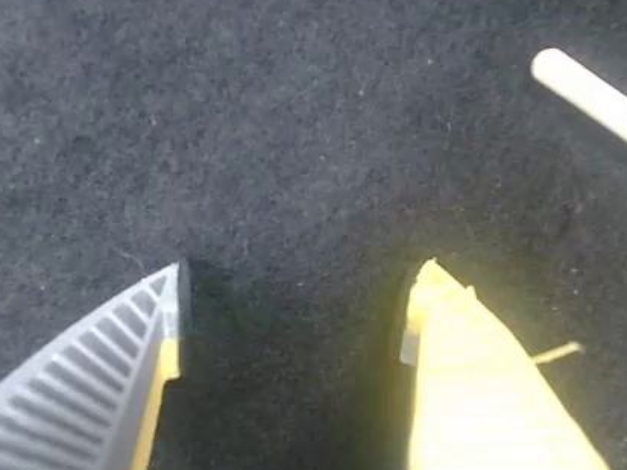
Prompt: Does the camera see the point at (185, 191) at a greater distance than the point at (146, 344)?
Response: yep

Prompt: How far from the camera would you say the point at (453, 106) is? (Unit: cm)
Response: Depth: 13 cm.

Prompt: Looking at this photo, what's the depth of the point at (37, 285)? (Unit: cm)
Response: It's roughly 12 cm from the lens.

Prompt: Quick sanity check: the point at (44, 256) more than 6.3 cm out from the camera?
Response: yep

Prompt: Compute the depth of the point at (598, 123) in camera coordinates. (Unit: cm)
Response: Maybe 13 cm.

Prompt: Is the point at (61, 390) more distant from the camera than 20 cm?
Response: nope

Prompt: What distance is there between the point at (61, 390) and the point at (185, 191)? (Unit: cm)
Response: Roughly 4 cm in a straight line.

